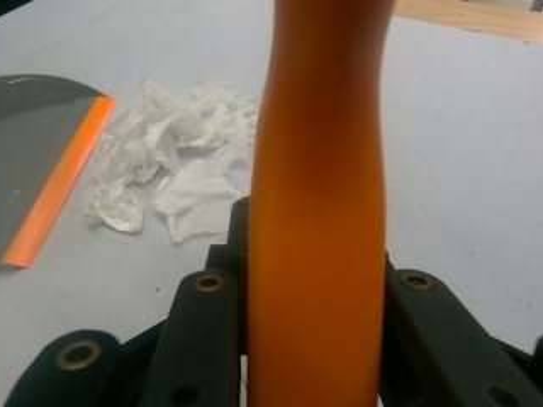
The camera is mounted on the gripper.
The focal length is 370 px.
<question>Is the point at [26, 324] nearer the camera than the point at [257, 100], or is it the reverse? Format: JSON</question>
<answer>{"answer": "point at [26, 324]"}</answer>
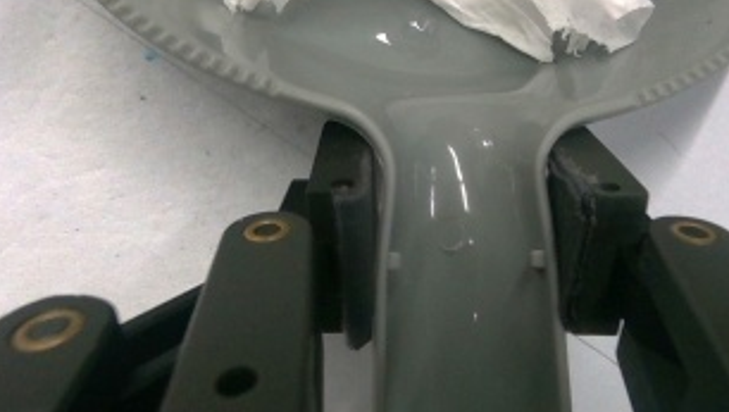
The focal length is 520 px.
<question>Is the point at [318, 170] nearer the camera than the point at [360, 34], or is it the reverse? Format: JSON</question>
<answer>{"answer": "point at [318, 170]"}</answer>
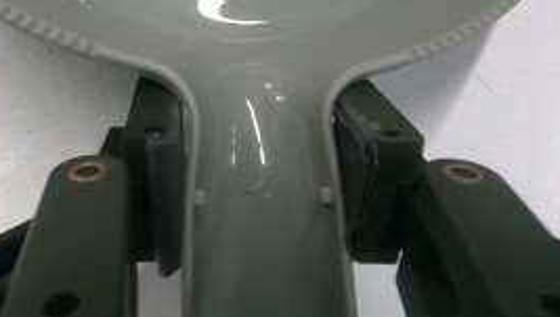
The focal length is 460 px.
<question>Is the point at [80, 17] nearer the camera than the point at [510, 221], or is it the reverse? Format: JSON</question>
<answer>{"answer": "point at [510, 221]"}</answer>
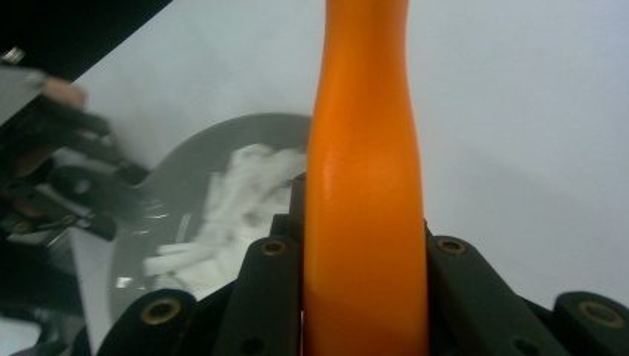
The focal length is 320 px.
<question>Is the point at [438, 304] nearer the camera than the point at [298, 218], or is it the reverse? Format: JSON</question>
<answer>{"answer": "point at [438, 304]"}</answer>
